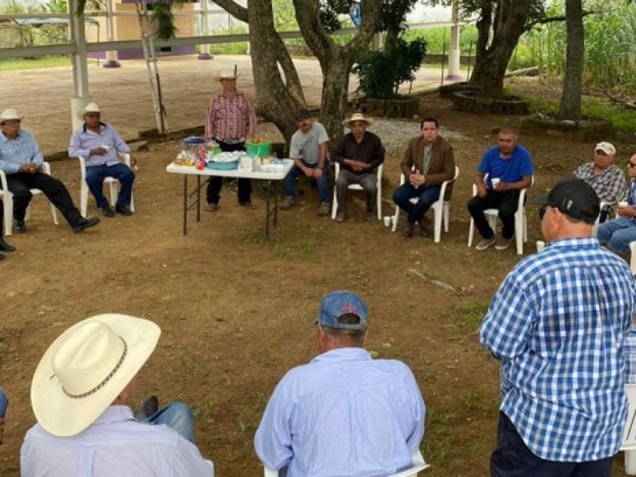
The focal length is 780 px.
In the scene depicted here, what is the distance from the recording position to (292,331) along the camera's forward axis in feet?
16.0

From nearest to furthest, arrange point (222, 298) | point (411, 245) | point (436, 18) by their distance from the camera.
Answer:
point (222, 298), point (411, 245), point (436, 18)

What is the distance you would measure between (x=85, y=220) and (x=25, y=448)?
470 cm

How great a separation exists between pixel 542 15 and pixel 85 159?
8785 mm

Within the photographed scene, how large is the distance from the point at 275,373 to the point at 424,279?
6.02ft

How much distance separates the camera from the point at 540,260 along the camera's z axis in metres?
2.34

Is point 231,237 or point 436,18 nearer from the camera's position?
point 231,237

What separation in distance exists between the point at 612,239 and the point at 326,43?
3.48 m

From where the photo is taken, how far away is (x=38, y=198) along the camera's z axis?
7665mm

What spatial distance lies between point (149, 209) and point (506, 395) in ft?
17.6

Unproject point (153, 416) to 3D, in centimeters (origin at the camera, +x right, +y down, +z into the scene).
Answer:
(-64, 69, 302)

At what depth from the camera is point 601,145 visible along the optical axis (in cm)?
595

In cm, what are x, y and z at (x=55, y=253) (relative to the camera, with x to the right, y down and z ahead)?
(-209, 12, 616)

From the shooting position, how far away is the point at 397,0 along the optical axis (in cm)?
1258

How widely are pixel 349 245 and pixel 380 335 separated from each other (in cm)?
174

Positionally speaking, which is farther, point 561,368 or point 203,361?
point 203,361

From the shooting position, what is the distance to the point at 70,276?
5.69m

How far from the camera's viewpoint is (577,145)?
10.7 meters

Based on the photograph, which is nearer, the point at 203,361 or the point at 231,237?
the point at 203,361

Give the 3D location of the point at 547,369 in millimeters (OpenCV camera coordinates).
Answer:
(707, 404, 2393)

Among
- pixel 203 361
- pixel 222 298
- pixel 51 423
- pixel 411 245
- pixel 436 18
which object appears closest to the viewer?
pixel 51 423

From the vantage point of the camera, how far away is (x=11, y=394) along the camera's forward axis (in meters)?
4.08

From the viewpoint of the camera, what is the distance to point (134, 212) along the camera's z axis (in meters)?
7.26
